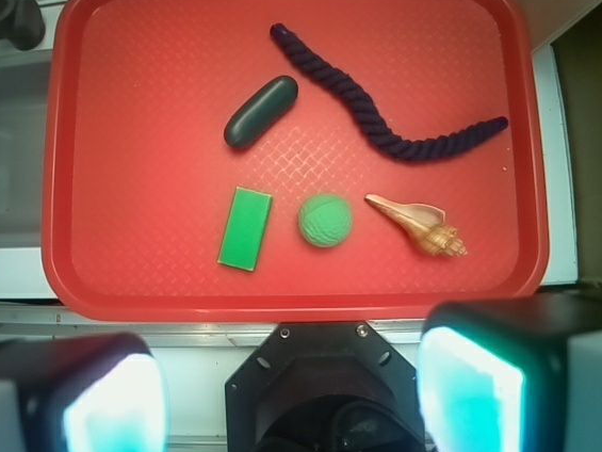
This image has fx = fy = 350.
Estimate the real-world distance between the green rectangular block at (x=245, y=228) and the small tan-and-cream spiral conch shell at (x=419, y=226).
A. 13.5 centimetres
B. 27.0 centimetres
C. 54.0 centimetres
D. 6.8 centimetres
Answer: A
Give me the range from the camera to the green rectangular block at (x=245, y=228).
A. 16.7 centimetres
B. 10.1 centimetres
C. 27.6 centimetres
Answer: C
distance from the green knitted ball at (x=324, y=221) to the spot at pixel (x=242, y=134)?
A. 5.5 centimetres
B. 1.9 centimetres
C. 9.4 centimetres
D. 3.2 centimetres
Answer: C
Checking: how far is the green knitted ball at (x=324, y=221) from my camera right now?
A. 12.8 centimetres
B. 6.5 centimetres
C. 25.4 centimetres
Answer: C
So how far away from us is the small tan-and-cream spiral conch shell at (x=419, y=226) in this picture?
A. 54.5 centimetres
B. 13.7 centimetres
C. 27.3 centimetres
Answer: C
the spot at pixel (x=297, y=52) further than 43 centimetres from cam
A. No
B. Yes
Answer: A
the depth at the spot at pixel (x=225, y=224)?
A. 28.9 centimetres
B. 43.8 centimetres
Answer: A
What's the range from the camera to the spot at pixel (x=406, y=170)?
A. 29.5 centimetres
B. 17.1 centimetres
Answer: A
